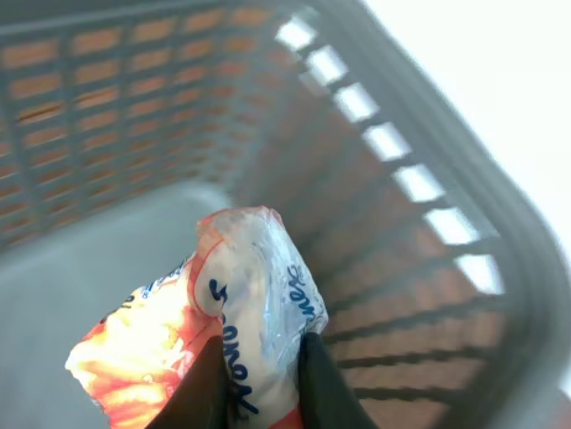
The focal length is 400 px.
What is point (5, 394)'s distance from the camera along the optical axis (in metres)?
0.30

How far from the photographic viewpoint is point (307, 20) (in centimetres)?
27.8

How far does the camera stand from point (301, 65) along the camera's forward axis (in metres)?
0.29

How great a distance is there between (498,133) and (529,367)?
1.144 feet

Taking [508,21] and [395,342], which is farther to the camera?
[508,21]

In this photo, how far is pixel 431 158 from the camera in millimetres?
259

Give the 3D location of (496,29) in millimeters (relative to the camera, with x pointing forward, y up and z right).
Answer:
(438, 196, 222)

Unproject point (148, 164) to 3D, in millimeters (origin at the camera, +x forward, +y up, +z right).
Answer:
(359, 46, -126)

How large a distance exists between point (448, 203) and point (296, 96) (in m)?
0.14

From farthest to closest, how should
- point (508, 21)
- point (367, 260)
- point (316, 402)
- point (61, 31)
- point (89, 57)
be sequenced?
1. point (508, 21)
2. point (367, 260)
3. point (89, 57)
4. point (61, 31)
5. point (316, 402)

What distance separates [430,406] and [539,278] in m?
0.10

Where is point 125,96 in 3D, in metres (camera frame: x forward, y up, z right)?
(0.270, 0.081, -0.110)

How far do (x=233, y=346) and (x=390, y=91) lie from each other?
224mm

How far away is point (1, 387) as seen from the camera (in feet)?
0.98

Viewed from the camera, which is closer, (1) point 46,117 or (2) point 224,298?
(2) point 224,298

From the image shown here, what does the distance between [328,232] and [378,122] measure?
11.2 centimetres

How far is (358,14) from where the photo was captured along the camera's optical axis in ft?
0.87

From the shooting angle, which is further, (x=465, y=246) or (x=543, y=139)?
(x=543, y=139)

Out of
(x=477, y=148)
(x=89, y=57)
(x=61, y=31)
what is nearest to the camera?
(x=61, y=31)

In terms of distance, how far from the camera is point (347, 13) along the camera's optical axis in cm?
26.6

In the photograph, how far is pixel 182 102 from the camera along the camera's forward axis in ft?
1.04

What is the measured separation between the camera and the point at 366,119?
279 millimetres

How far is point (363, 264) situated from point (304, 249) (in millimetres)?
72
